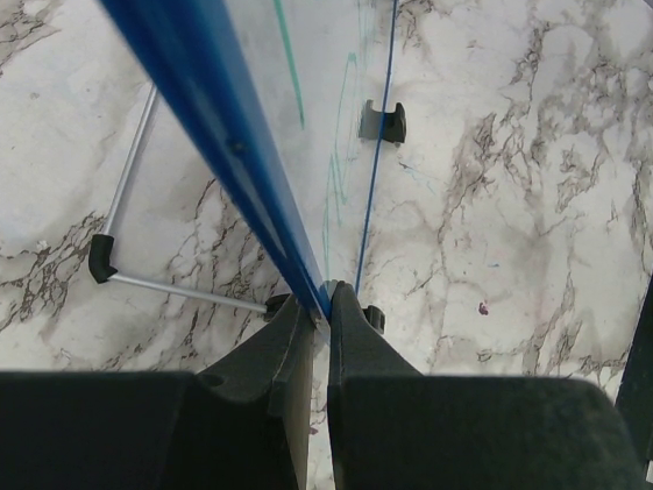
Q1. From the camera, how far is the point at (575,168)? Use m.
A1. 0.398 m

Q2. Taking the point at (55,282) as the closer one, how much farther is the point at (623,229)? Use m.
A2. 0.154 m

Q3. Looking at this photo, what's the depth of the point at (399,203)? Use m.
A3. 0.328 m

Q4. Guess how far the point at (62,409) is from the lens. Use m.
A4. 0.032 m

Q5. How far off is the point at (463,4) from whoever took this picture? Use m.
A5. 0.399 m

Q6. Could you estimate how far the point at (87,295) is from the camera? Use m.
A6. 0.250 m

